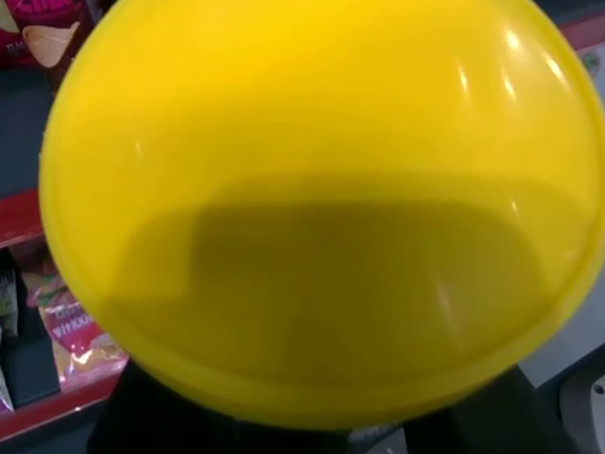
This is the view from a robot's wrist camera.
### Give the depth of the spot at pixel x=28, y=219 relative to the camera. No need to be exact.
15 in.

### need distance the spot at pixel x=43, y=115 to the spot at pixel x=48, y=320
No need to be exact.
16 in.

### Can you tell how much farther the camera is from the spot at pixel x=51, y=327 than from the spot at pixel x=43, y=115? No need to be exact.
10 in.

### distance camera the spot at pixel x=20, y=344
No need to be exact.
28 in.

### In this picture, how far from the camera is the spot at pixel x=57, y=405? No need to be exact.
26 in.

